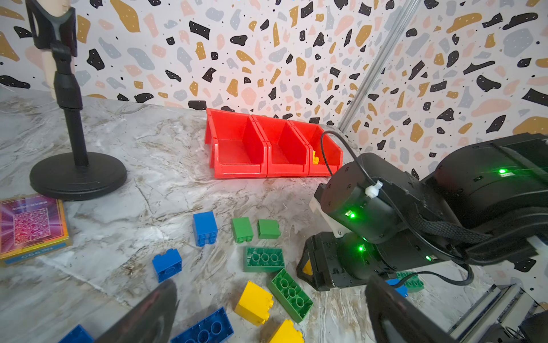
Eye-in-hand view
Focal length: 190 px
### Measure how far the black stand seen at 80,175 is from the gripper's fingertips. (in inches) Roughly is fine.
Roughly 14 inches.

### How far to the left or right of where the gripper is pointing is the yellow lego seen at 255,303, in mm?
About 17 millimeters left, I think.

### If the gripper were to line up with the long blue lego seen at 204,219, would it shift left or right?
I'd say left.

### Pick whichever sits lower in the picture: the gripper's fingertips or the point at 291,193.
In the picture, the gripper's fingertips appear lower than the point at 291,193.

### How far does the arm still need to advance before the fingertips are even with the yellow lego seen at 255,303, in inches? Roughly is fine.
About 4 inches along the axis.

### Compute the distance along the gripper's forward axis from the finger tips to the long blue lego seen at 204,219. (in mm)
Around 196 millimeters forward.

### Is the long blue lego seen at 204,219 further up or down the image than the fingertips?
The long blue lego seen at 204,219 is further up in the image.

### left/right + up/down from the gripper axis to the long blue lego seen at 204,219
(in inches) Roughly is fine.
Go 4 inches left and 4 inches down.

